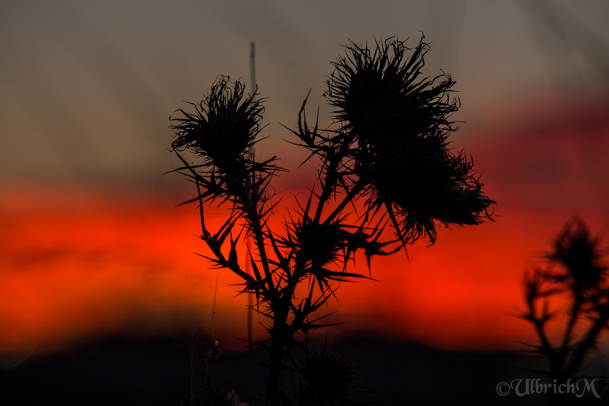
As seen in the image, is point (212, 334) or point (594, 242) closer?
point (594, 242)

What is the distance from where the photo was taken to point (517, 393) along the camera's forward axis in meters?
5.55

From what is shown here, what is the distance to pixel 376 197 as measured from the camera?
212 inches

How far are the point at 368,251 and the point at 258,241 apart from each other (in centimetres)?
162

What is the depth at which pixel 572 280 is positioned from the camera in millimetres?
3977

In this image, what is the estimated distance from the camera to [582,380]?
4281 millimetres

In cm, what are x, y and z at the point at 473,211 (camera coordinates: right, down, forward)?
(268, 13, 569)

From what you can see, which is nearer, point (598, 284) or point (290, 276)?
point (598, 284)

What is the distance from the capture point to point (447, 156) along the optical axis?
5836 millimetres

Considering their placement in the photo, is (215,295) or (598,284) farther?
(215,295)

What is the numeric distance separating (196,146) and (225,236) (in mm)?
1477

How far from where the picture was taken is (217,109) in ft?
17.4

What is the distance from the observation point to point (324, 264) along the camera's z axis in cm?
500

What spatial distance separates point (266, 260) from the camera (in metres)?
5.20

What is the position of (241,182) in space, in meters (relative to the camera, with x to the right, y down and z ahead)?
(-0.89, -0.30, 5.11)

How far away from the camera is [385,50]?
17.5 feet

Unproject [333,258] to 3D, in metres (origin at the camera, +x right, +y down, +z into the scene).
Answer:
(0.40, 0.76, 4.96)

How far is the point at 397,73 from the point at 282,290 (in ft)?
11.8

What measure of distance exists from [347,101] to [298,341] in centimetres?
348

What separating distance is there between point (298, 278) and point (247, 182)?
1.55 meters

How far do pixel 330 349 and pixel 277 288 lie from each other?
1394mm
